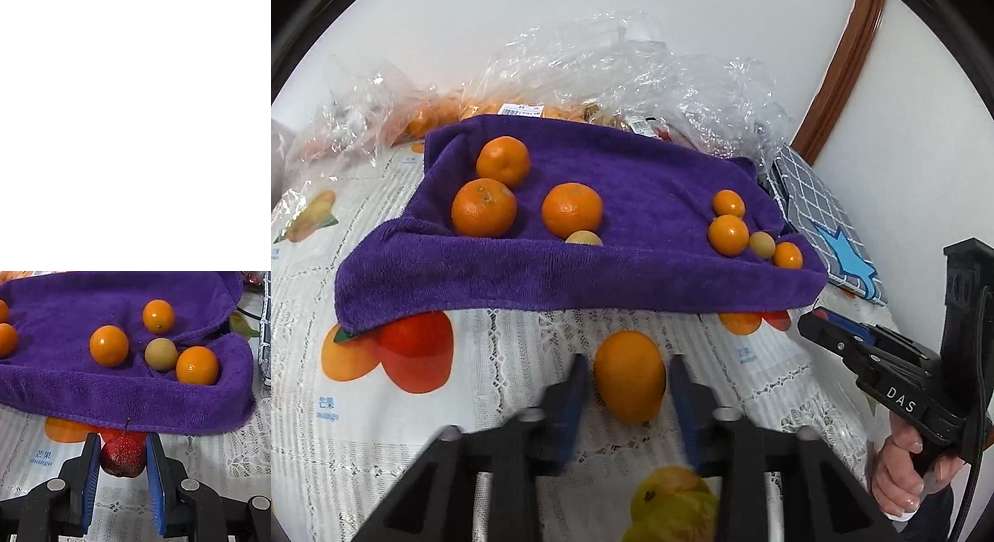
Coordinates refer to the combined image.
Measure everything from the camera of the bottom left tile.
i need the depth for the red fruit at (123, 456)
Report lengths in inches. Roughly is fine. 4
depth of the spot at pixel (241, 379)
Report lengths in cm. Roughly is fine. 13
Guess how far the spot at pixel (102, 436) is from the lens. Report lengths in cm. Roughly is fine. 16
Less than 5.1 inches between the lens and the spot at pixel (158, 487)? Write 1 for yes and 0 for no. 1
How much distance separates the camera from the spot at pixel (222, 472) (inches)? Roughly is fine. 5
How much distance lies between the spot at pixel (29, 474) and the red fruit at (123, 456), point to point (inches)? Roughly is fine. 3
